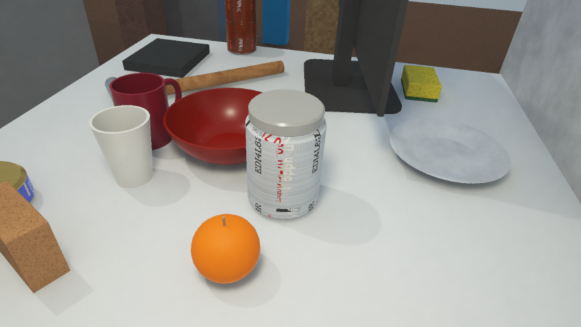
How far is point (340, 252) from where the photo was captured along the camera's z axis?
16.11 inches

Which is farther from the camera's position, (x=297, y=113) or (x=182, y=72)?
(x=182, y=72)

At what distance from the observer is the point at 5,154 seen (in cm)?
52.1

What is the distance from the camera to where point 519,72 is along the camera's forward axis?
73.8 cm

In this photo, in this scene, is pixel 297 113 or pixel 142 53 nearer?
pixel 297 113

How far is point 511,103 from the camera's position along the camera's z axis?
2.358 ft

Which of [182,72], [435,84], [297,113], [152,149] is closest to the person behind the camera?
[297,113]

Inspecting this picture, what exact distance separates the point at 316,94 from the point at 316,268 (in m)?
0.378

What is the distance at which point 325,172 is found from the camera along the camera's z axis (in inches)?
20.50

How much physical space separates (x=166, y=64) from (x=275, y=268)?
0.513 metres

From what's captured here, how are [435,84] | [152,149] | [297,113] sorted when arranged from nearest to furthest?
[297,113] < [152,149] < [435,84]

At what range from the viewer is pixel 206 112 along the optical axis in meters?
0.587

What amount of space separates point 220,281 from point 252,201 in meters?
0.117

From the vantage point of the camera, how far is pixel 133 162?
0.454m

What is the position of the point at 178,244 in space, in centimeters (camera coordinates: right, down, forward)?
(-11.9, 8.6, 40.8)

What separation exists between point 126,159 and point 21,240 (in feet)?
0.477

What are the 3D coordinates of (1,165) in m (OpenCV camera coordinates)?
(-0.336, 0.002, 0.447)

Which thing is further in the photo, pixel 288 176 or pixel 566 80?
pixel 566 80

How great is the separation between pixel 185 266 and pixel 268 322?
104 millimetres

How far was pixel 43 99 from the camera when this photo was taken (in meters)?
1.829

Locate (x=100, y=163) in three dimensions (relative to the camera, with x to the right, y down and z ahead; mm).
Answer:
(-254, 0, 515)

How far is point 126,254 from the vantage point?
0.394 metres

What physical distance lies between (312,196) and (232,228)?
0.120m
